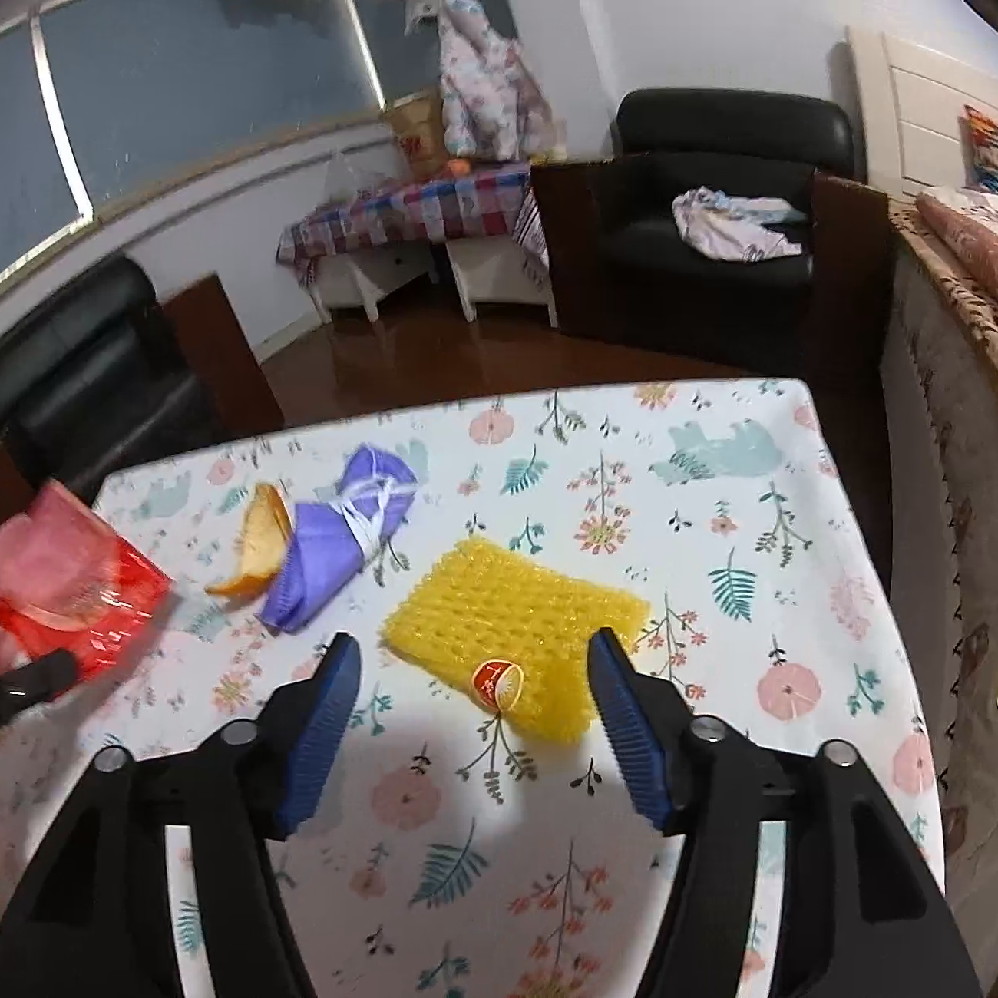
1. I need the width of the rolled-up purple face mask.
About 39 mm, judging by the image.
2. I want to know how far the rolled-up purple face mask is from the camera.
Looks like 188 mm.
